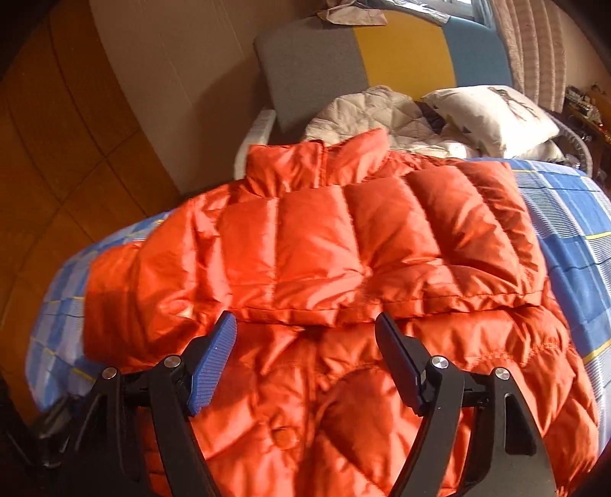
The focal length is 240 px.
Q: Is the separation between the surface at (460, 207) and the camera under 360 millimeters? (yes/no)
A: yes
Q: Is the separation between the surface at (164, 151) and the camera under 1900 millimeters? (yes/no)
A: yes
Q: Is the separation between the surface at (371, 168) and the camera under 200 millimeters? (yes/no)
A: no
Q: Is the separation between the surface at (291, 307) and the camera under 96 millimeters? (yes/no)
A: no
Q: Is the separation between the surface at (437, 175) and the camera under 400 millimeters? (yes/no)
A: yes
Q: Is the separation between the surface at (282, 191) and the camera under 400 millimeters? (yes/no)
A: yes
